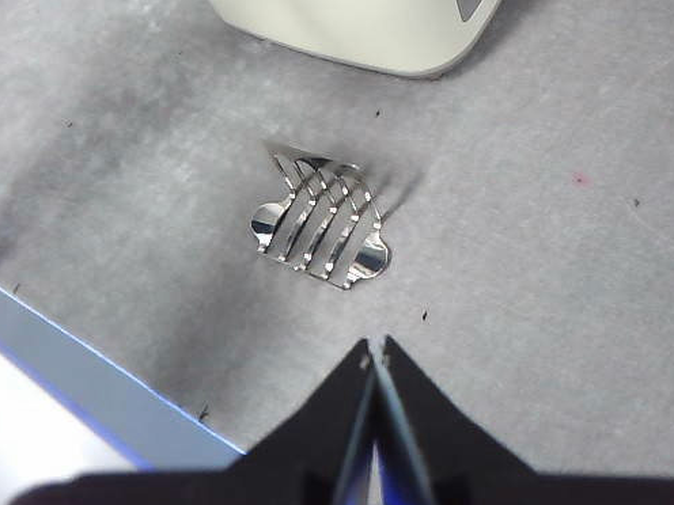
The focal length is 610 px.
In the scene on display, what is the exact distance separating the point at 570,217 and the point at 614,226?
1.05 inches

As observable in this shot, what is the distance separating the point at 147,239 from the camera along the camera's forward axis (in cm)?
49.2

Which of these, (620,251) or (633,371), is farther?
(620,251)

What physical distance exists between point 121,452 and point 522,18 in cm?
42.2

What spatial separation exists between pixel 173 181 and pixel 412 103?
7.98 inches

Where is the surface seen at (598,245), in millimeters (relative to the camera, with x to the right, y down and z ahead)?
(159, -4, 364)

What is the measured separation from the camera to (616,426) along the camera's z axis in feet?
1.074

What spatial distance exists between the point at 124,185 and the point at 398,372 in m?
0.457

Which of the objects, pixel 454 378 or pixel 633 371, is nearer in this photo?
pixel 633 371

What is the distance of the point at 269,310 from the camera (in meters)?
0.431

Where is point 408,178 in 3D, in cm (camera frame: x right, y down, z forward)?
(5.0, -5.2, 42.8)

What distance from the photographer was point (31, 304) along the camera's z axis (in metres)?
0.509

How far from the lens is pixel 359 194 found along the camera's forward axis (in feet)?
1.437

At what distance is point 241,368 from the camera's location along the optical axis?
1.387 ft

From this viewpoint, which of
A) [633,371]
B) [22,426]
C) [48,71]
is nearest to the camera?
[633,371]

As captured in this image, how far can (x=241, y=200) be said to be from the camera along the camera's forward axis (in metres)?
0.474

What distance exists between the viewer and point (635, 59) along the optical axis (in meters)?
0.398

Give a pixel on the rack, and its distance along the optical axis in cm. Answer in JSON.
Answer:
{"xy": [324, 217], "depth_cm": 44.2}
